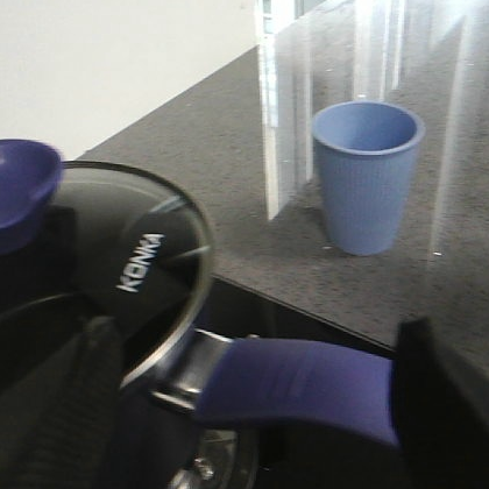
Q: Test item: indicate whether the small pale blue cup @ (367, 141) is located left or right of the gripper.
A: right
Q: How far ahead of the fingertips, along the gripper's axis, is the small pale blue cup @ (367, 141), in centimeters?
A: 36.2 centimeters
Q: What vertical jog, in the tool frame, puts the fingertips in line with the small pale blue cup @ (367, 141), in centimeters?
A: down 5.1 centimeters
